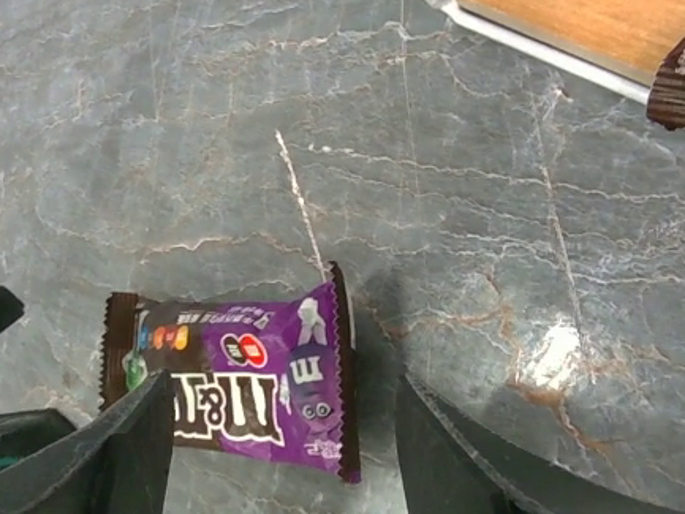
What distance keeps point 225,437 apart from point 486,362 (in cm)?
9.1

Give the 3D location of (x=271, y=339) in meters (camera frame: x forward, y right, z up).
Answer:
(0.189, -0.022, -0.026)

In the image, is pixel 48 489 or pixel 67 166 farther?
pixel 67 166

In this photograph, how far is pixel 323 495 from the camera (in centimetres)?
19.7

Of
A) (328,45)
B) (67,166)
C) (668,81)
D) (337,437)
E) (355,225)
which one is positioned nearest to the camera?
(668,81)

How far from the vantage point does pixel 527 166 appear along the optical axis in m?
0.179

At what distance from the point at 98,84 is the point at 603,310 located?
266 mm

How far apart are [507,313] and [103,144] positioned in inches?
8.68

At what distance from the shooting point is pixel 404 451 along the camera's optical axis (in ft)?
0.446

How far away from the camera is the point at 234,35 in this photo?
26.0cm

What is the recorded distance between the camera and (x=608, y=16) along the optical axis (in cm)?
16.0

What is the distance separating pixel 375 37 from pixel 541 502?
0.177 meters

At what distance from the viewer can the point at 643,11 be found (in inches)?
6.14

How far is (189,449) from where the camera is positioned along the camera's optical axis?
234 mm

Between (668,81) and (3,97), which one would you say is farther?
(3,97)

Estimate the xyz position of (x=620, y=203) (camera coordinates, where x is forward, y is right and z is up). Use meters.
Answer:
(0.164, 0.070, 0.013)

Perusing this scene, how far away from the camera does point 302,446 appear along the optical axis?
0.610ft

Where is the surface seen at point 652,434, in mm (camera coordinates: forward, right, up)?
(150, 74, -42)

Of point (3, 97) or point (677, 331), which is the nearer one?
point (677, 331)

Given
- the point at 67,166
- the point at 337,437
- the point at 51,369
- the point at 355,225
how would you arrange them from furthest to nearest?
the point at 67,166, the point at 51,369, the point at 355,225, the point at 337,437

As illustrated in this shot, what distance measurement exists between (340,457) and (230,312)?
0.065 m

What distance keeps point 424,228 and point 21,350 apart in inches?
9.47

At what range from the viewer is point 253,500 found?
212 mm
